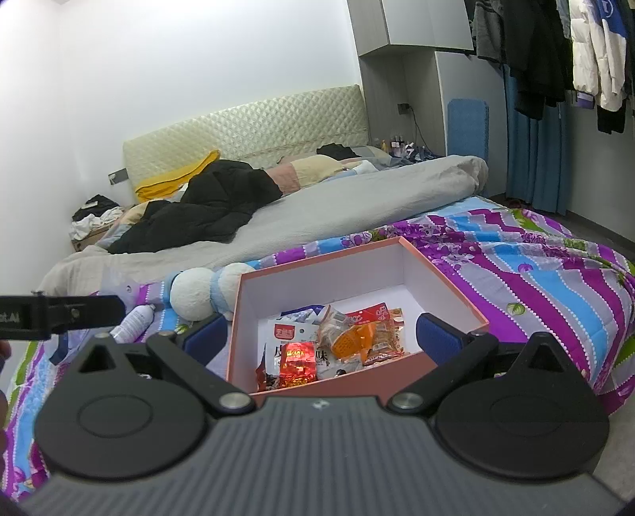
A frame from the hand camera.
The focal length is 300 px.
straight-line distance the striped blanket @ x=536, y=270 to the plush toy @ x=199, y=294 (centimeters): 74.4
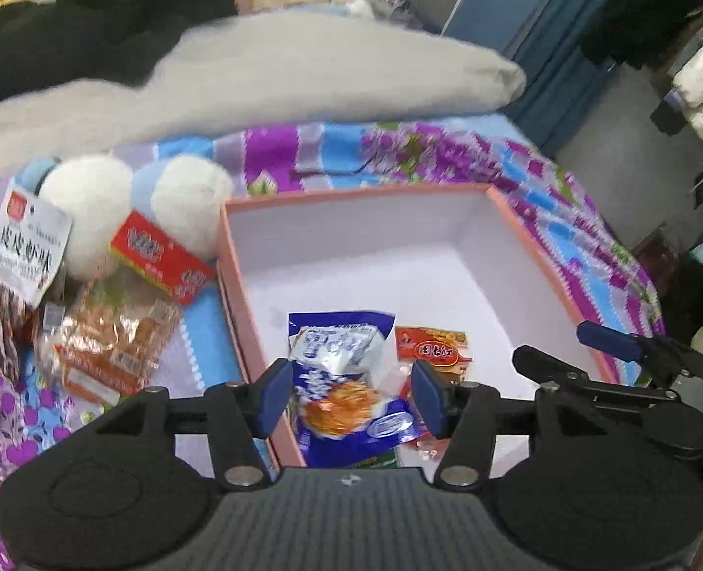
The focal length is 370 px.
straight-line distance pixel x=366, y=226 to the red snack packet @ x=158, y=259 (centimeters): 22.4
